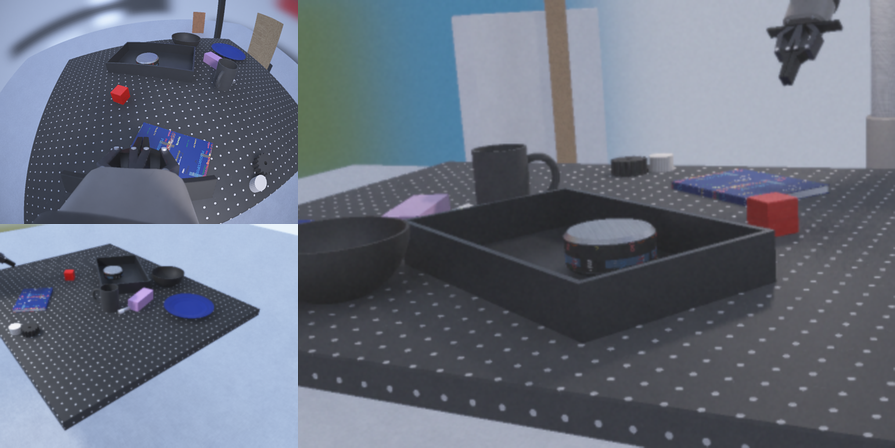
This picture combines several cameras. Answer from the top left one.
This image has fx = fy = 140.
(1) Less than 30 cm from the camera: is that where the tray located at (166, 59) is? Yes or no?
Solution: no
(2) How far is the book located at (181, 148) to the tray located at (166, 59)? (Unit: cm)
Solution: ~38.2 cm
(3) Between the mug located at (226, 74) and the cube located at (120, 94), what's the distance? (Unit: cm)
Solution: ~31.1 cm
(4) how far is it pixel (202, 212) to the block located at (211, 59)
(Unit: cm)
Solution: ~49.6 cm
